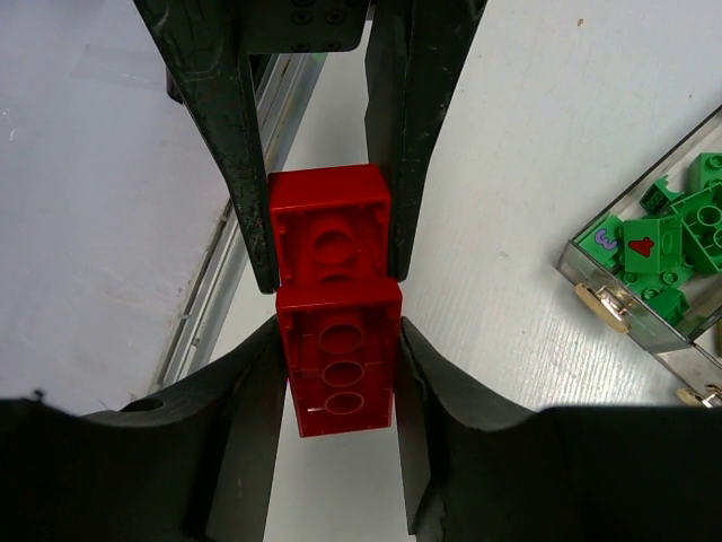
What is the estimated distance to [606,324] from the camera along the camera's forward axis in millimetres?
296

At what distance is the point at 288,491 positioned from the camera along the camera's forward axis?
12.99 inches

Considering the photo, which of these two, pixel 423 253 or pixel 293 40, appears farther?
pixel 423 253

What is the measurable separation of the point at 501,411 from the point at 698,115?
1.140 feet

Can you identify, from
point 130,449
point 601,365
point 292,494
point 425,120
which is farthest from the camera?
point 292,494

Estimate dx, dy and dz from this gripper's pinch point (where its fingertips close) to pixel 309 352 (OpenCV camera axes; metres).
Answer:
(-0.009, 0.006, -0.019)

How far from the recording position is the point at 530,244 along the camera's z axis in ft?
1.056

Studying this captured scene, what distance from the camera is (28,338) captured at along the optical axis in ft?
1.415

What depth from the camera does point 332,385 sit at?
135 mm

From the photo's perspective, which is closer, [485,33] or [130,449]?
[130,449]

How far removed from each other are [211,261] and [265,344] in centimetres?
30.4

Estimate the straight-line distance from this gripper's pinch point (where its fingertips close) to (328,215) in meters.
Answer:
0.045

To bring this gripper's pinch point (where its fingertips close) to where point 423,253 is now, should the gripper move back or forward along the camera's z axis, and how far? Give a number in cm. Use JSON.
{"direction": "forward", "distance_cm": 19.3}

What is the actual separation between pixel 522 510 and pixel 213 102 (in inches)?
3.68

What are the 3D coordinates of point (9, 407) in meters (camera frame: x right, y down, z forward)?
(-0.027, 0.010, 0.034)

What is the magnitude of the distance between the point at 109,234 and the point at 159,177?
7.4cm

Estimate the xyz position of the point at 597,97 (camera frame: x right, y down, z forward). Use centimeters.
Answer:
(17.9, -13.7, 33.2)

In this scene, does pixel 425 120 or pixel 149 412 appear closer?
pixel 149 412

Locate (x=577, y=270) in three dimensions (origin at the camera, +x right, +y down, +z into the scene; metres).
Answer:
(0.136, -0.005, 0.276)

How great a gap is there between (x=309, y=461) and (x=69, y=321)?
0.907ft

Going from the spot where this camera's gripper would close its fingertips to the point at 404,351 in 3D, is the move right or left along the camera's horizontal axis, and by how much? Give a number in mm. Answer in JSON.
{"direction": "right", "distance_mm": 17}

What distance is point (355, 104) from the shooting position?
1.280 feet

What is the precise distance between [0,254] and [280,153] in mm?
332

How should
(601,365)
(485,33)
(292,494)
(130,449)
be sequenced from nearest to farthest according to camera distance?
1. (130,449)
2. (601,365)
3. (292,494)
4. (485,33)

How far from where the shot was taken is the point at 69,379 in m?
0.406

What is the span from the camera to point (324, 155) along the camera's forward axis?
0.387 meters

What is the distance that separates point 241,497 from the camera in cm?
8.5
